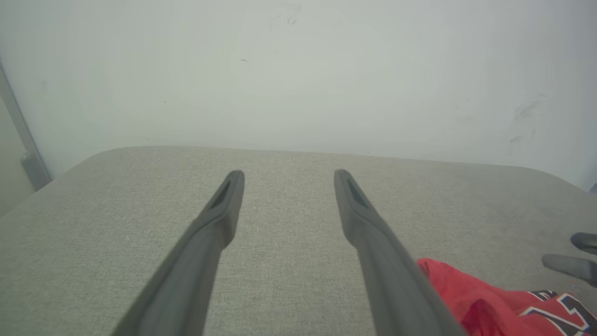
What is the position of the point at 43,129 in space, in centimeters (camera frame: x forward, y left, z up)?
(60.7, 71.7, 8.4)

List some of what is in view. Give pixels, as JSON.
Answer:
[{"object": "garment", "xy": [490, 304]}]

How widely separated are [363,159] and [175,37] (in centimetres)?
51.4

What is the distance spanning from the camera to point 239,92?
1.941 ft

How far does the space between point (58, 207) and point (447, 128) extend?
0.880m

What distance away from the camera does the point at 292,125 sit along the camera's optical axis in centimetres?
64.1

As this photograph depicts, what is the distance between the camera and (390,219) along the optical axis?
316 millimetres

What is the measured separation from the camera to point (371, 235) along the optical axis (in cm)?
7.1

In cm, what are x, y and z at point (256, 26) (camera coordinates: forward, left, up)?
(52.5, 9.5, 30.8)

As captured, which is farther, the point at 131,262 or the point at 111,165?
the point at 111,165

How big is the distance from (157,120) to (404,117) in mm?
689

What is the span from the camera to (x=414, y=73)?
0.598 meters

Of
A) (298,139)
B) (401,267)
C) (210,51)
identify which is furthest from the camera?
(298,139)

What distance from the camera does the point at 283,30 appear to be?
532 millimetres

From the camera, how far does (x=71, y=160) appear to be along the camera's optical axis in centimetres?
65.6

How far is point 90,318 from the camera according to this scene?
180 mm

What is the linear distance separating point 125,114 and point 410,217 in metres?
0.713

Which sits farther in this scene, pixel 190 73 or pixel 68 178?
pixel 190 73
